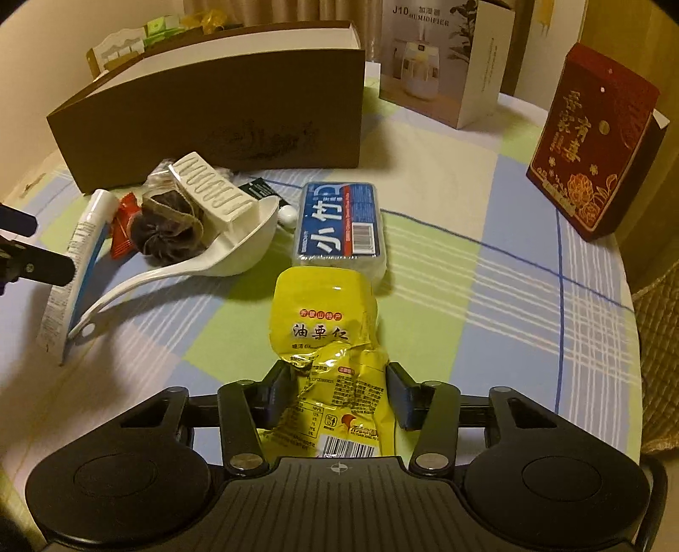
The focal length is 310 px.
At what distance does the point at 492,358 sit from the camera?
176 mm

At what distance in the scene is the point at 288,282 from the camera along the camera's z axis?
0.143 metres

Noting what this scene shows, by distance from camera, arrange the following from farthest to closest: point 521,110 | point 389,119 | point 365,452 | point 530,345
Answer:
point 521,110
point 389,119
point 530,345
point 365,452

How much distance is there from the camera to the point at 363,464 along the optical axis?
0.189ft

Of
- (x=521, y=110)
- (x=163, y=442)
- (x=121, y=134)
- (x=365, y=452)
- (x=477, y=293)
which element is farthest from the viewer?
(x=521, y=110)

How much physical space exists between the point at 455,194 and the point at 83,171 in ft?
1.330

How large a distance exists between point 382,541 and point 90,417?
0.662ft

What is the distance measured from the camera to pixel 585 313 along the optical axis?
192mm

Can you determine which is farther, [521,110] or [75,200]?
[521,110]

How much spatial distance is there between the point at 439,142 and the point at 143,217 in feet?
1.026

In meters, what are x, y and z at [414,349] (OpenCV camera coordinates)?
(0.044, 0.032, 0.181)

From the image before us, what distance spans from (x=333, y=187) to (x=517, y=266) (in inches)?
6.05

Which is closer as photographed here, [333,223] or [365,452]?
[365,452]

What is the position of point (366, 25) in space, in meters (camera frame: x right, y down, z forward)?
(0.128, -1.233, 1.067)

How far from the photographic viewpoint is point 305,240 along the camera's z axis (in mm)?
190

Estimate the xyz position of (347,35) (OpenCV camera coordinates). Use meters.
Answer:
(0.013, -0.372, 0.346)

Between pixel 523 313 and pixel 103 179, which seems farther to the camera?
pixel 103 179

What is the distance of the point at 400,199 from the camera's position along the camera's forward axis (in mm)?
260

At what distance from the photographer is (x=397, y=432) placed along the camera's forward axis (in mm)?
138

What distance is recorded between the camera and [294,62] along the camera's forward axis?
0.648 ft

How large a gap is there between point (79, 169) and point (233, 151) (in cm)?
20.3

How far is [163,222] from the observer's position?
19.4 cm

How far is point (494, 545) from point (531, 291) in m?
0.213
